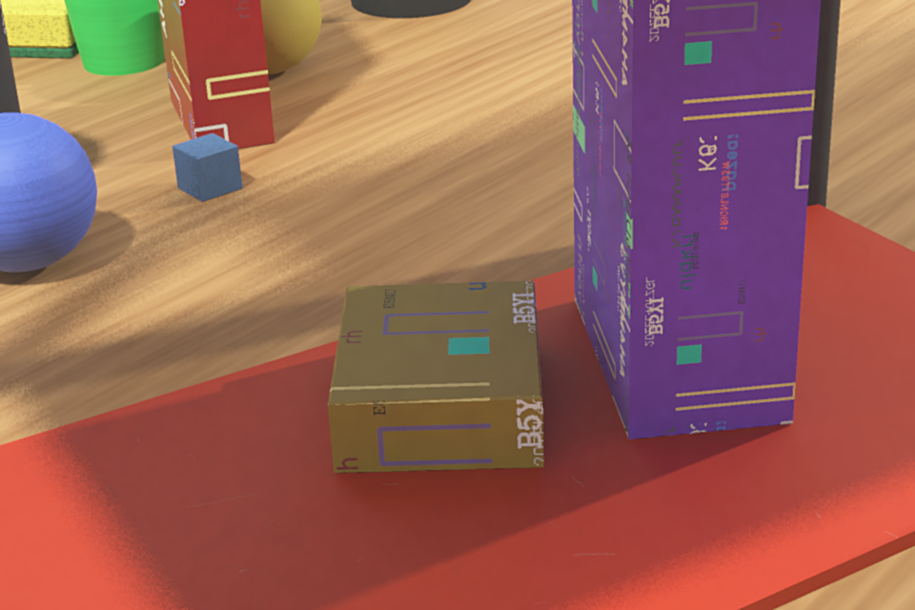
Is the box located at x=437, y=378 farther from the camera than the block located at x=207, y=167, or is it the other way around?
The block.
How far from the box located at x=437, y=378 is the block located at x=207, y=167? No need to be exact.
0.25m.
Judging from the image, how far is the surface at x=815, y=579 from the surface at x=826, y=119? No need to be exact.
0.27m.
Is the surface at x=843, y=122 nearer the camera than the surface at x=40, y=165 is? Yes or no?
No.
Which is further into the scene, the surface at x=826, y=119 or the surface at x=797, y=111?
The surface at x=826, y=119.
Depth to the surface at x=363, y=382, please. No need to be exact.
0.52m.
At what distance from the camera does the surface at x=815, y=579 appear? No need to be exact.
0.47m.
